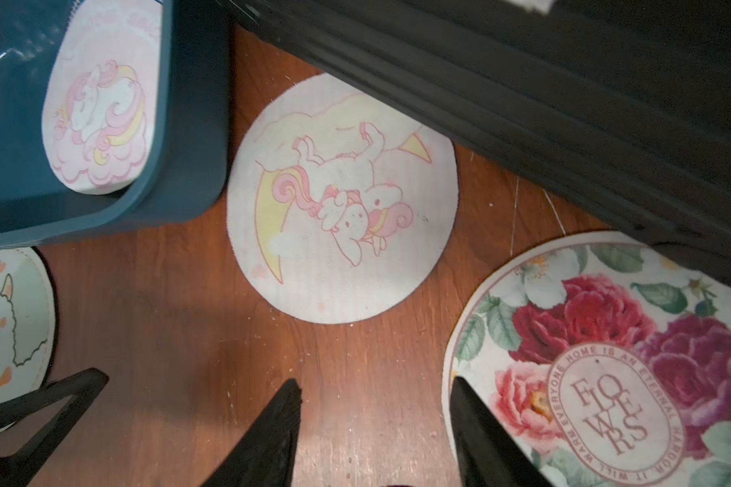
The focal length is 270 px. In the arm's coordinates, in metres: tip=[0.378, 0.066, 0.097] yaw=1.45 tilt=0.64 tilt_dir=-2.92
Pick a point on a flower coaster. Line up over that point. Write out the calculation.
Flower coaster: at (618, 359)
Going straight down, the gripper lands at: (412, 341)
Offset right in the image ≈ 0.115 m
Offset up in the image ≈ -0.003 m
Image right, in the arm's axes = (cos(yaw), sin(yaw)) = (cos(1.45), sin(1.45)) = (0.121, 0.993)
Image up, in the arm's axes = (-sin(yaw), cos(yaw)) = (-0.993, 0.121)
Move = offset right × image right + offset up × image up = 0.115 × (0.121, 0.993) + (-0.003) × (-0.993, 0.121) = (0.017, 0.114) m
Target = tip + move = (0.378, 0.066) + (0.017, 0.114) = (0.395, 0.180) m
Distance to move = √(0.017² + 0.114²) = 0.115 m
Lined up before moving (within 0.02 m)? 0.115 ≥ 0.02, so no
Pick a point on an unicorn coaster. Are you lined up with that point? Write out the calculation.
Unicorn coaster: at (342, 186)
Going straight down, the gripper lands at: (412, 341)
Offset right in the image ≈ -0.050 m
Offset up in the image ≈ 0.101 m
Image right, in the arm's axes = (cos(yaw), sin(yaw)) = (cos(1.45), sin(1.45)) = (0.121, 0.993)
Image up, in the arm's axes = (-sin(yaw), cos(yaw)) = (-0.993, 0.121)
Move = offset right × image right + offset up × image up = -0.050 × (0.121, 0.993) + 0.101 × (-0.993, 0.121) = (-0.106, -0.037) m
Target = tip + move = (0.378, 0.066) + (-0.106, -0.037) = (0.272, 0.029) m
Distance to move = √((-0.106)² + (-0.037)²) = 0.112 m
Lined up (within 0.02 m)? 0.112 ≥ 0.02, so no
